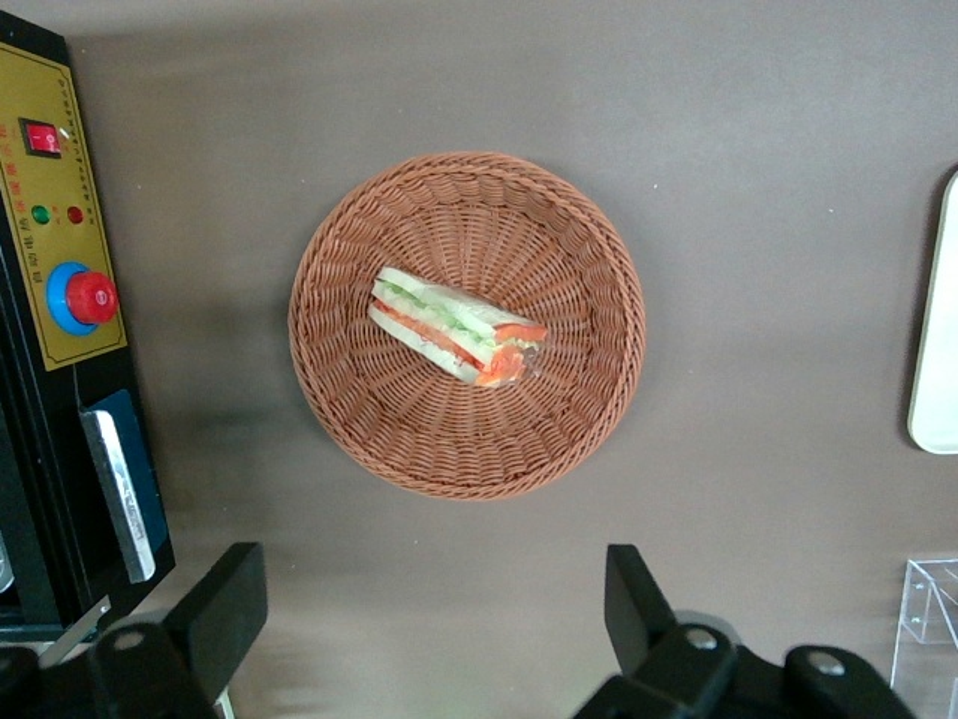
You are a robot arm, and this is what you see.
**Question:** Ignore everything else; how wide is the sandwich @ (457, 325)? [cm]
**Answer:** 6 cm.

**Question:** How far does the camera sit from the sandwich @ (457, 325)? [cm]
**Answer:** 43 cm.

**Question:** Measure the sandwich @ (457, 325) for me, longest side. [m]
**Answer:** 0.14 m.

